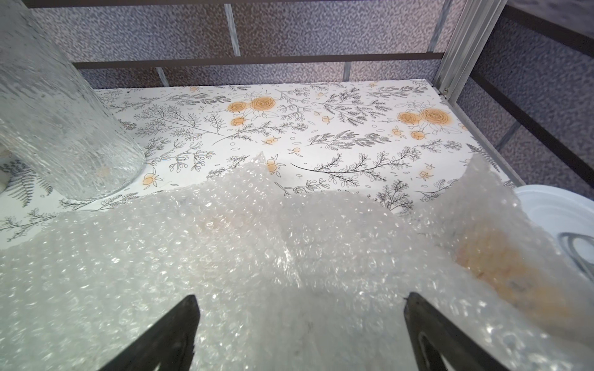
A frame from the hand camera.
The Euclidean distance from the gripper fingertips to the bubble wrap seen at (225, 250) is 108 mm.
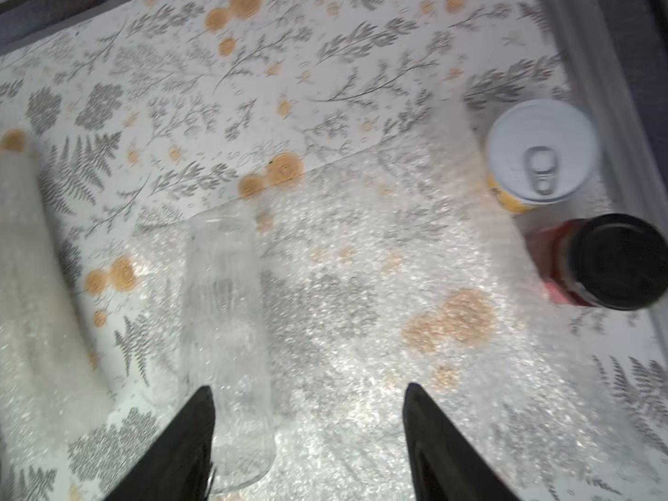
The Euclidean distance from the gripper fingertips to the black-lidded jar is 214 mm.
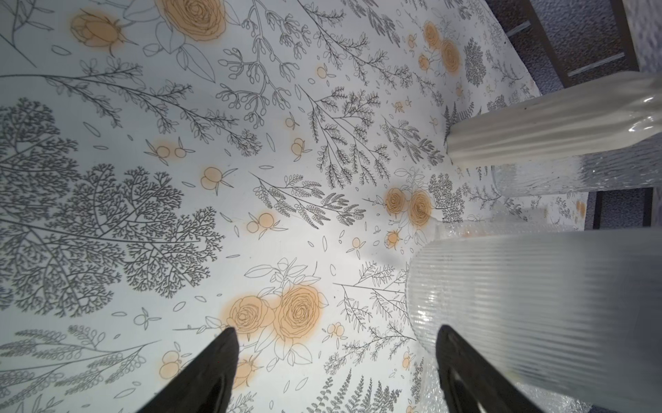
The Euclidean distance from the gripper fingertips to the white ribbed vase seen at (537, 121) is 258 mm.
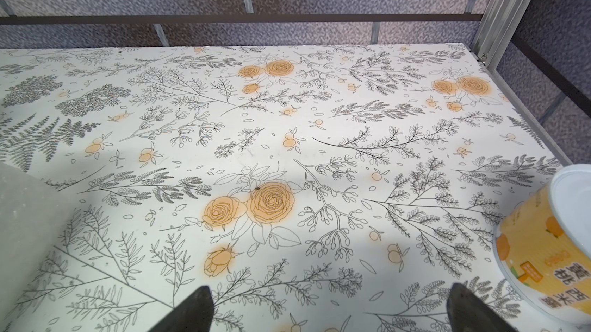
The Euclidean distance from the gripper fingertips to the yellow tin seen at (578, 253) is 135 mm.
